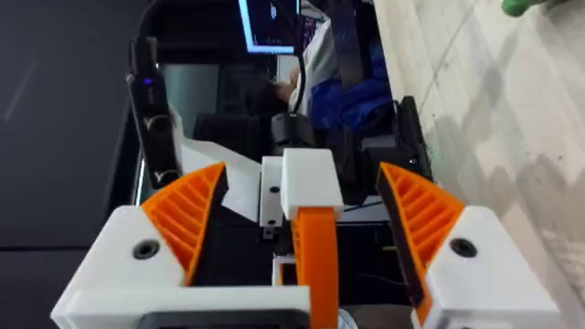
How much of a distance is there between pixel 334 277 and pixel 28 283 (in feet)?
8.35

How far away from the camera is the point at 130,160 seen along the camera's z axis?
2615 millimetres

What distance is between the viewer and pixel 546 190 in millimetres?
219

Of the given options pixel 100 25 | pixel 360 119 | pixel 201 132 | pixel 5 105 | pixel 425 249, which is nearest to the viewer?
pixel 425 249

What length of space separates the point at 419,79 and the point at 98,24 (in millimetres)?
3269

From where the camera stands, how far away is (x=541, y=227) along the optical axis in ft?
0.73

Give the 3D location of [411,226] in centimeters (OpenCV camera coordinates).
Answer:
(4.4, 2.5, 12.8)

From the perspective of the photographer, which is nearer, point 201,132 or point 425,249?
point 425,249

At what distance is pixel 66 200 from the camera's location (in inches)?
90.30

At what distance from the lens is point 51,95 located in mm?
2603

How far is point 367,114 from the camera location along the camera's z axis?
1237 millimetres

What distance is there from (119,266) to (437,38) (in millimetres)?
380

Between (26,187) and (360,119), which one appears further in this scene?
(26,187)

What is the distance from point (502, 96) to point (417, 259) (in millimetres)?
208

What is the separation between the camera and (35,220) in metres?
2.24

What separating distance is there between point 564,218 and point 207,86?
344.9cm

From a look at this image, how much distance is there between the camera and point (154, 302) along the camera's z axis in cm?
9.4

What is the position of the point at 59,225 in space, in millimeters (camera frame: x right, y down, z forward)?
(-1577, 437, 2224)

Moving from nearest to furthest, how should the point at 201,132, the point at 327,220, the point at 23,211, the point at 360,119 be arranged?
the point at 327,220, the point at 201,132, the point at 360,119, the point at 23,211

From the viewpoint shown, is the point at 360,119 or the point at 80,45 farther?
the point at 80,45

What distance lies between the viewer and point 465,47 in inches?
12.34

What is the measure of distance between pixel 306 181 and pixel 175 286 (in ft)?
0.38

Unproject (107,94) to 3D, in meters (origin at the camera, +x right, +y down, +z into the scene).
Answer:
(-1.491, -0.516, 2.635)
